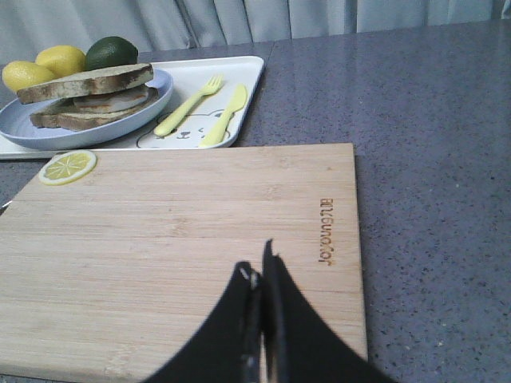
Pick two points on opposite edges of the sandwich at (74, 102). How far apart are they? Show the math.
Real size: about 15.6 cm
Edge pixels: (30, 115), (145, 83)
Size in pixels = sqrt((145 - 30)^2 + (115 - 83)^2) = 119 px
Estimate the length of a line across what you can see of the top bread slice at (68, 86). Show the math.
Real size: about 16.5 cm
Edge pixels: (18, 95), (152, 72)
Size in pixels = sqrt((152 - 18)^2 + (95 - 72)^2) = 136 px
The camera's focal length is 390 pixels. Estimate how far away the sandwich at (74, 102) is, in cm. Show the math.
Depth = focal length * real size / size in pixels = 390 * 15.6 / 119 = 51.1 cm
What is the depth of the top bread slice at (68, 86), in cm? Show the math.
Depth = focal length * real size / size in pixels = 390 * 16.5 / 136 = 47.3 cm
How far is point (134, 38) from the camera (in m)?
0.746
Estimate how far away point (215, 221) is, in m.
0.317
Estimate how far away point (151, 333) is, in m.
0.245
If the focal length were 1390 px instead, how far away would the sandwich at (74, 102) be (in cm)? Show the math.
Depth = focal length * real size / size in pixels = 1390 * 15.6 / 119 = 182.2 cm
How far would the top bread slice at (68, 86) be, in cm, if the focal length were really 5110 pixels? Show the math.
Depth = focal length * real size / size in pixels = 5110 * 16.5 / 136 = 620.0 cm
